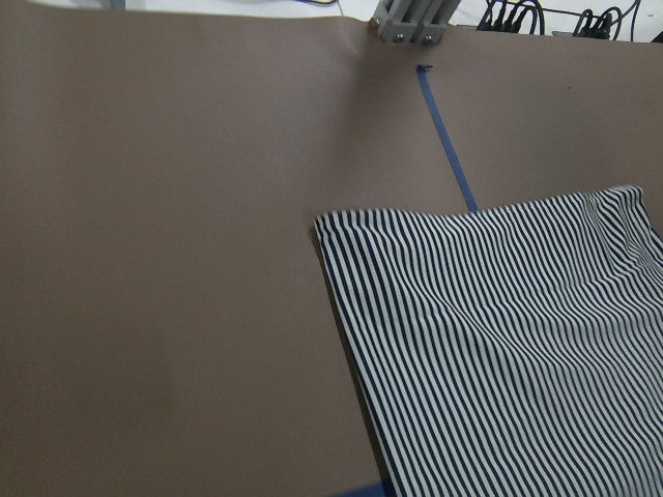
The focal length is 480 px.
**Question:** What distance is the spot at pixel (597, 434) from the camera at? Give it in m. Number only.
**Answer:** 0.344

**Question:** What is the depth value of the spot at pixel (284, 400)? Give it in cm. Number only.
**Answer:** 29.5

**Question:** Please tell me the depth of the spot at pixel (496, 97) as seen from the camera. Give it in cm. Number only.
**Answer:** 47.6

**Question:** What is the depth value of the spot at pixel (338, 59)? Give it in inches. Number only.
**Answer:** 17.2

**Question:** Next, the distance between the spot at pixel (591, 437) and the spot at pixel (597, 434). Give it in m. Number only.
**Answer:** 0.006

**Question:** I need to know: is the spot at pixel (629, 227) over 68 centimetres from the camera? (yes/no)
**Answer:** no

